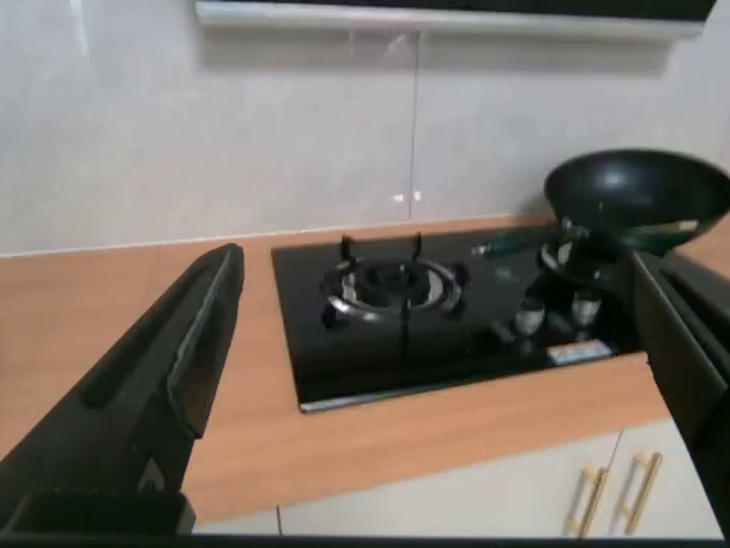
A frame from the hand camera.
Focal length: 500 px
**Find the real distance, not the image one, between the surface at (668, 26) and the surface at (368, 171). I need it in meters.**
Approximately 0.570 meters

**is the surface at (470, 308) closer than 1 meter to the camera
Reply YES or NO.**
YES

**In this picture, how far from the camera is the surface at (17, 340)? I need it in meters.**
Approximately 0.643 meters

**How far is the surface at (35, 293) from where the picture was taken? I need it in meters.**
Approximately 0.728 meters

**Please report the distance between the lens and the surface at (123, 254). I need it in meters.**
Approximately 0.819 meters

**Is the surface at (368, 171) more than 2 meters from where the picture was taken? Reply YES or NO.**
NO

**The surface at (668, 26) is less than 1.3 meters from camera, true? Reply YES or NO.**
YES

